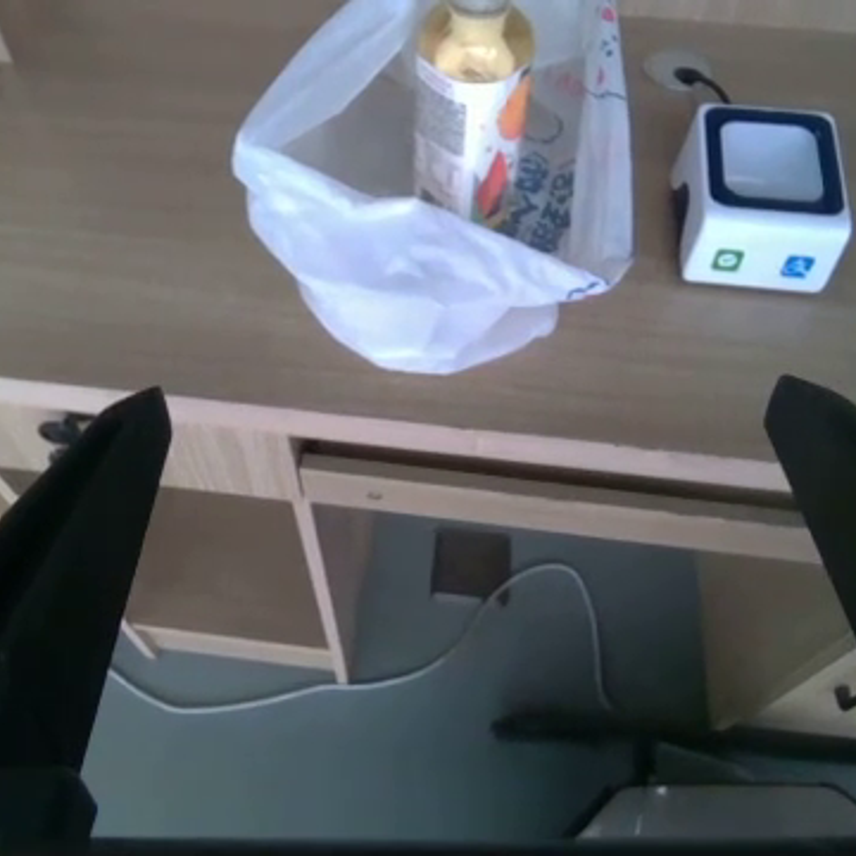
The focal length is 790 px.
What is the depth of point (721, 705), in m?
1.020
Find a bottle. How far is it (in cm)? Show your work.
Position in the image: (474, 34)
Opposite edges: (417, 106), (524, 116)
Apparent size = √((524 - 417)² + (116 - 106)²) = 107 px
Actual size ≈ 6.5 cm
Distance from the camera = focal length × actual size / apparent size = 790 × 6.5 / 107 = 48.0 cm
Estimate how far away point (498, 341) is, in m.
0.468
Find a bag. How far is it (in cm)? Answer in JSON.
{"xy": [431, 293], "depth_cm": 42.0}
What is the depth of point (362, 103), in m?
0.539
